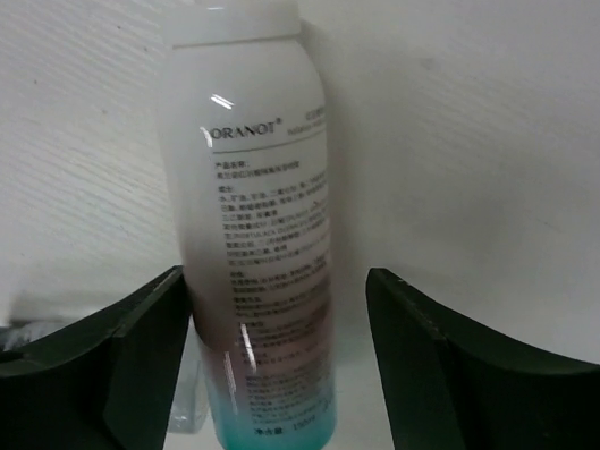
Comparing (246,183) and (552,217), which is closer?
(246,183)

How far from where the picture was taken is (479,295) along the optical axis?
163 millimetres

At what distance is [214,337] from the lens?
12.6 centimetres

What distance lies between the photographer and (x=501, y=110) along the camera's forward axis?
5.32 inches

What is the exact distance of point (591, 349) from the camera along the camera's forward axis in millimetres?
171

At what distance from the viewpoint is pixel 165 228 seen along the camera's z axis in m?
0.156

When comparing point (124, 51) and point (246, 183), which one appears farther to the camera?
point (124, 51)

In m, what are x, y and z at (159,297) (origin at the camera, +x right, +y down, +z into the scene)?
(-0.036, 0.019, 0.113)

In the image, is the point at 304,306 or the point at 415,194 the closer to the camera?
the point at 304,306

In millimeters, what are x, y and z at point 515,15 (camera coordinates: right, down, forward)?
(60, -58, 124)

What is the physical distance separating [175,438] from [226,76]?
0.560ft

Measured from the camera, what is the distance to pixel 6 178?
0.492ft

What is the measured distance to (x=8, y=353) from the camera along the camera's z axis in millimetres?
77

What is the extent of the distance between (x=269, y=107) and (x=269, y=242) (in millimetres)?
33

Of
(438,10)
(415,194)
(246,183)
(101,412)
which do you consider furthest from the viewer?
(415,194)

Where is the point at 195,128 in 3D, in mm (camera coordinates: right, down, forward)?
(-24, -22, 100)

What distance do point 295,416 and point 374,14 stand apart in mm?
120

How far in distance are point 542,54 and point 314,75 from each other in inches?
2.69

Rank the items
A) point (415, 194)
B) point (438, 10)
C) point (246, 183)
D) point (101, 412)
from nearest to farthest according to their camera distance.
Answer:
point (101, 412)
point (246, 183)
point (438, 10)
point (415, 194)

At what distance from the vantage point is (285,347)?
125mm

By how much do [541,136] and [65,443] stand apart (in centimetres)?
14.4

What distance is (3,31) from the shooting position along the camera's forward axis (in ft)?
0.424

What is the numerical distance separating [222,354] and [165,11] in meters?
0.100
